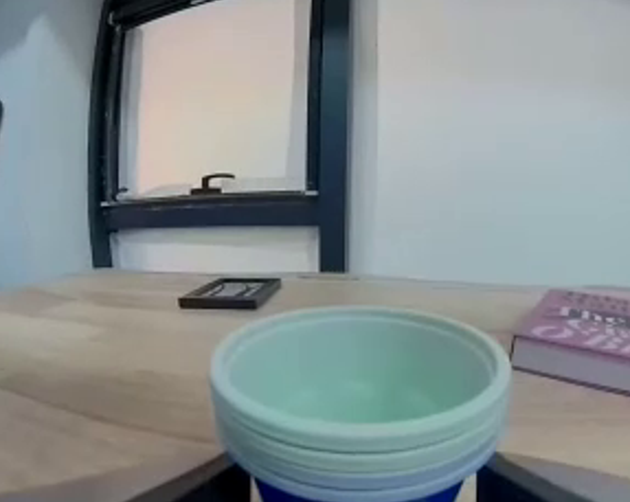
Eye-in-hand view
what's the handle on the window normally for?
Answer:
It's normally used to open, close and latch the window.
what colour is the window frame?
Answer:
The window frame is a dark navy blue, close to black.
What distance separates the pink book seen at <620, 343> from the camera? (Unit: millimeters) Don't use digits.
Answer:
one hundred ninety-five millimetres
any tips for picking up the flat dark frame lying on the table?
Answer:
Grip it by its outer edges and lift gently, keeping pressure off the middle.
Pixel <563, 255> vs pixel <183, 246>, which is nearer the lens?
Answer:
pixel <563, 255>
